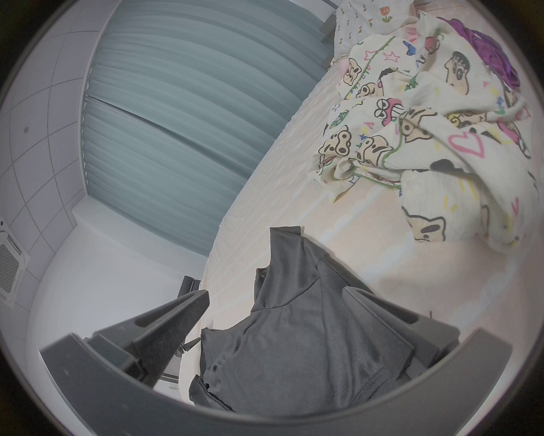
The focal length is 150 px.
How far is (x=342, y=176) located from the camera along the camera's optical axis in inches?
7.61

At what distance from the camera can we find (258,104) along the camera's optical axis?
3.408ft

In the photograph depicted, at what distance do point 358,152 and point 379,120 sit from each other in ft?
0.159

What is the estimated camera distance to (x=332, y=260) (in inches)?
6.29

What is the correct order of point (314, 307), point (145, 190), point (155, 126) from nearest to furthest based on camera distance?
point (314, 307), point (155, 126), point (145, 190)

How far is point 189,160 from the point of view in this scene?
1.345 meters

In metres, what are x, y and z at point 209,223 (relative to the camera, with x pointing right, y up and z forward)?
(-0.856, -0.062, 1.926)

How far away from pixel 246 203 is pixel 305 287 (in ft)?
2.134

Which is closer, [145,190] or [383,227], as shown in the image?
[383,227]

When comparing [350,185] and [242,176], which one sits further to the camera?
[242,176]

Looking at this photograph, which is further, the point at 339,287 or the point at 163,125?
the point at 163,125

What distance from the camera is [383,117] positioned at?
119 mm

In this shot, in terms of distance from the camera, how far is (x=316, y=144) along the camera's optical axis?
0.343 meters

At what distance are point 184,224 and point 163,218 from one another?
0.335 m

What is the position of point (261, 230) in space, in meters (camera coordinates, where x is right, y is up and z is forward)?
(-0.029, -0.034, 0.418)

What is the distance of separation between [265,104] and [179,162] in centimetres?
104.9

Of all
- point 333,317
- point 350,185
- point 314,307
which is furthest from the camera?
point 350,185

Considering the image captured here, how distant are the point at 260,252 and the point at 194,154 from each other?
1.422 m

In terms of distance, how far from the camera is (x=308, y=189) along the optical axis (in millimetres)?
296

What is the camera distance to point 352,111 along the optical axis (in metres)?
0.144

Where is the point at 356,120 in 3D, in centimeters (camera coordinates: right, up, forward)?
(9.8, 11.3, 13.5)

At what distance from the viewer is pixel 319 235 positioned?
209 millimetres

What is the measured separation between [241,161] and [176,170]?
76.5 centimetres
